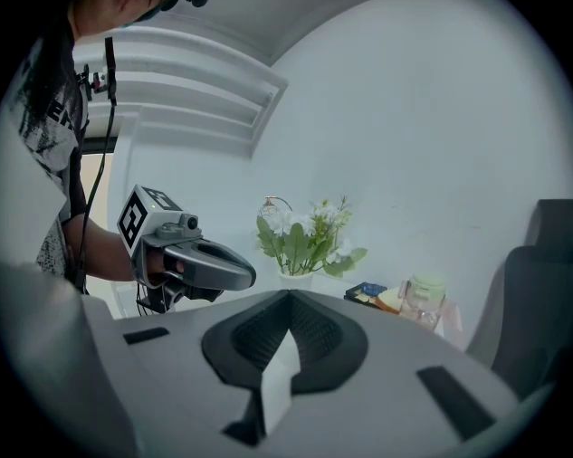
1. need distance the spot at pixel (184, 190) to the spot at pixel (204, 301)
[1] 1.35m
[2] 0.77m
2
2. Please report the distance between the lens and the spot at pixel (212, 236).
[1] 0.94m
[2] 1.71m
1
3. Where along the depth axis is the spot at pixel (170, 147), counting from the camera?
[1] 1.15m
[2] 0.69m
2
4. Find the distance between the spot at pixel (212, 236) and the spot at pixel (170, 147).
[1] 1.49m
[2] 0.71m
[3] 0.34m
[4] 0.16m
2
5. Is it more than 2m from the camera to the spot at pixel (184, 190)?
[1] Yes
[2] No
2
